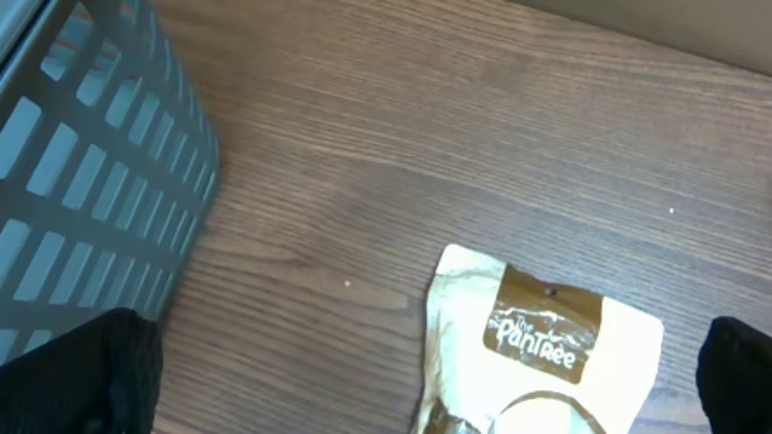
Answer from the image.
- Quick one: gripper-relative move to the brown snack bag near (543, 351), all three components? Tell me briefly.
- Move 7.6 centimeters to the right, 20.3 centimeters down and 19.2 centimeters forward.
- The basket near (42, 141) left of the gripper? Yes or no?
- Yes.
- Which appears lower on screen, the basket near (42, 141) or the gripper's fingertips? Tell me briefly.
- The gripper's fingertips are lower in the image.
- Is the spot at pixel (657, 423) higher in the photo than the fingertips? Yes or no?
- No.
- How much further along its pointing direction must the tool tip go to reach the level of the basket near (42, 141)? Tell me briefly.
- I'd say 9.6 centimeters.
